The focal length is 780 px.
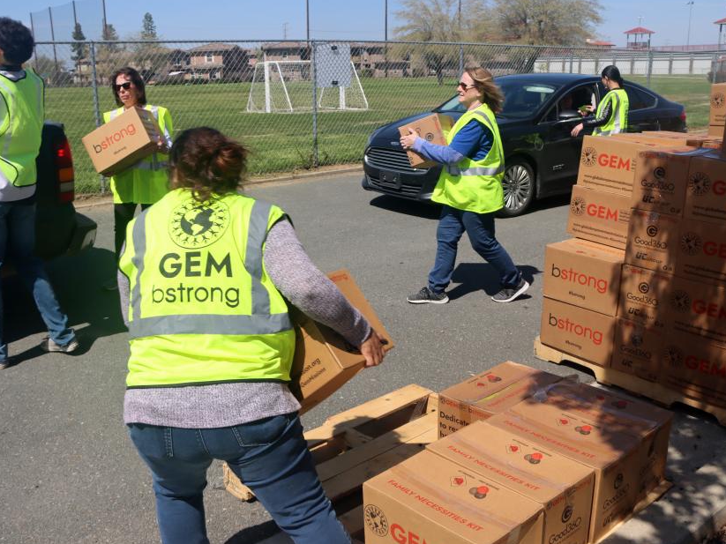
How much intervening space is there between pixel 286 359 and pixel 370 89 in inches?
853

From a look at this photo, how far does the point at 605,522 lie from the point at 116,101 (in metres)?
4.54

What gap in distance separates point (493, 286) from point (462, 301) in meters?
0.53

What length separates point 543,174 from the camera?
9.55 metres

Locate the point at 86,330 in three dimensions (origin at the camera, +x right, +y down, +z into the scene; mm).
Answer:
(-2003, 422, 5605)

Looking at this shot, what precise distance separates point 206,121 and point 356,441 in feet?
43.4

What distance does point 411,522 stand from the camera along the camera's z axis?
251 cm

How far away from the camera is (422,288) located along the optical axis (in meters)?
6.36

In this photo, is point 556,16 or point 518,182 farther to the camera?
point 556,16

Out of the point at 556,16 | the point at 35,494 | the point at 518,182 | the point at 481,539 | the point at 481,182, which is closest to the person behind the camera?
the point at 481,539

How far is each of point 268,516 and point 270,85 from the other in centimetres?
1992

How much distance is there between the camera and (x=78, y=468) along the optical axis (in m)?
3.76

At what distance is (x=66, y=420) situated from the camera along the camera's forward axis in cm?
427

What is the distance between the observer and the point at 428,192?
889 centimetres

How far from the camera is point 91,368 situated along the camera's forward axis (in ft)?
16.3

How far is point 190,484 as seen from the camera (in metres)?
2.47

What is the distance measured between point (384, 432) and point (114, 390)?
1742mm

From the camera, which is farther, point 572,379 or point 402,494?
point 572,379

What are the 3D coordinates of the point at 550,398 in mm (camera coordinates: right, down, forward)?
(805, 544, 3345)

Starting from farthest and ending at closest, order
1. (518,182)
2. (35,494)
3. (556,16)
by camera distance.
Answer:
1. (556,16)
2. (518,182)
3. (35,494)

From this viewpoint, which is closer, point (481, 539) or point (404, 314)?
point (481, 539)

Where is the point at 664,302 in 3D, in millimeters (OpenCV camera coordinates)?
(1637, 168, 4247)

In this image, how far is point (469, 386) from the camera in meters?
3.60
